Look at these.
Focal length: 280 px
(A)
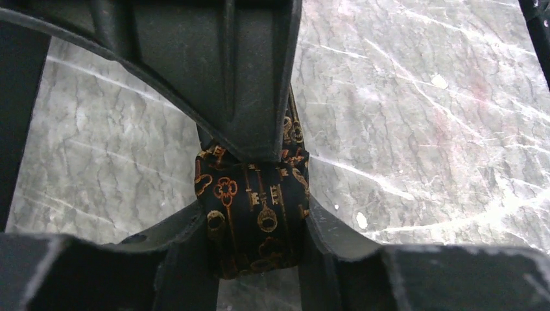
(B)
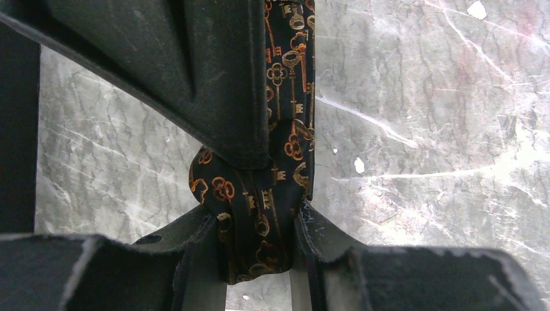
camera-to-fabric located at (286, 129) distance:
5 inches
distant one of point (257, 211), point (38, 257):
Point (257, 211)
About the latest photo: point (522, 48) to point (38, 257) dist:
8 inches
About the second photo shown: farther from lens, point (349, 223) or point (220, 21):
Point (349, 223)
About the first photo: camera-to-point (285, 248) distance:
4 inches
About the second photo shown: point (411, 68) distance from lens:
6 inches
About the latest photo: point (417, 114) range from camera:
6 inches
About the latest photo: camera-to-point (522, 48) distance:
6 inches
